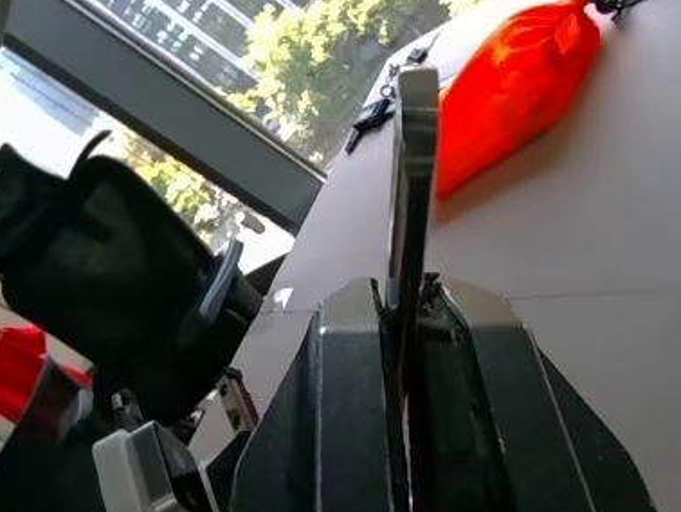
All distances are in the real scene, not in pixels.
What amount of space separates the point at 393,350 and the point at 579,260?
37.3 centimetres

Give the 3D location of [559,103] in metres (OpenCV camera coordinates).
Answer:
(0.163, -0.112, 0.528)

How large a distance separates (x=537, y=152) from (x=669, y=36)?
11.4 cm

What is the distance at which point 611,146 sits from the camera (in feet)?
1.511

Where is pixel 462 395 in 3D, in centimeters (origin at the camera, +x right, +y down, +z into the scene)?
(1.2, 1.4, 7.1)

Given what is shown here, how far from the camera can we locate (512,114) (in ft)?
1.765

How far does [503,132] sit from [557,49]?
0.072 meters

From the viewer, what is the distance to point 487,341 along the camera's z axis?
0.245ft

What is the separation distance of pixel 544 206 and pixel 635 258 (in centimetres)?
10.4

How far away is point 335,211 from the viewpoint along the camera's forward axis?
82.3 centimetres

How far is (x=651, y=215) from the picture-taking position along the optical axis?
1.300ft

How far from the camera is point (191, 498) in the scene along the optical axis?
0.290 m

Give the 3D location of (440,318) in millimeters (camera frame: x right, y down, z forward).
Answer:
(11, 7, 81)

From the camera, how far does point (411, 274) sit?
0.076m

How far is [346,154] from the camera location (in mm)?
888

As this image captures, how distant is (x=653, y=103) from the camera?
17.67 inches

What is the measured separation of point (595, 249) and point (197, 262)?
815 mm

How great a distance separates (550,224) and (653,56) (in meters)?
0.133
